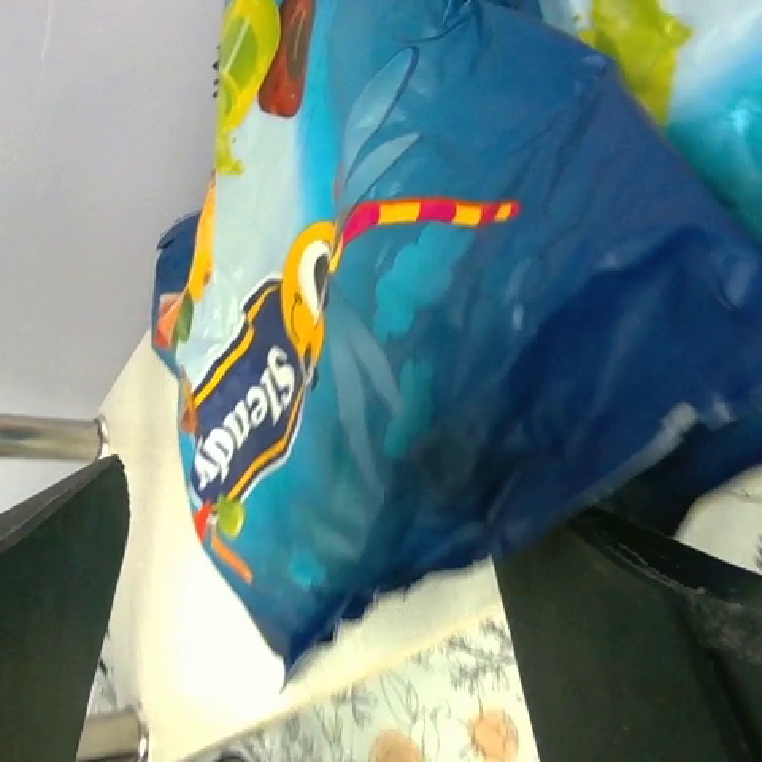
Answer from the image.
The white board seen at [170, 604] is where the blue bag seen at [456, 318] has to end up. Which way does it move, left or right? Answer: left
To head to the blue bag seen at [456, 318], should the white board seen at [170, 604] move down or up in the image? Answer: up
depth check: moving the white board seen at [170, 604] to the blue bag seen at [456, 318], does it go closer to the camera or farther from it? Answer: closer
